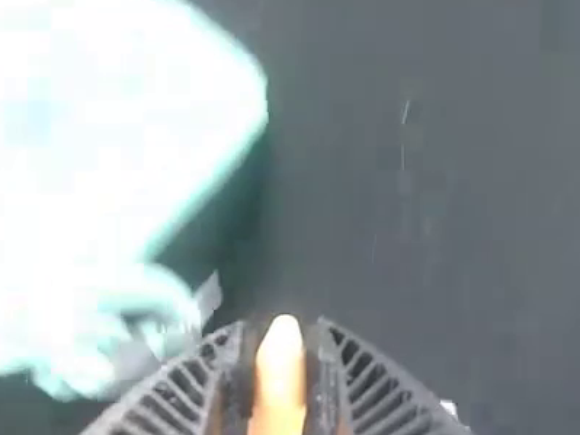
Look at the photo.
nearer to lens (the point at x=526, y=250 / the pencil at x=275, y=416): pencil at x=275, y=416
depth order the point at x=131, y=428 vs the point at x=400, y=274 - farther: point at x=400, y=274
the point at x=436, y=37 z distance from camera (millimetres): 390
distance camera to the point at x=352, y=258 (millimetres): 328
the point at x=556, y=166 z-depth (millimetres): 371
the point at x=489, y=191 z distance from camera (millimetres): 357
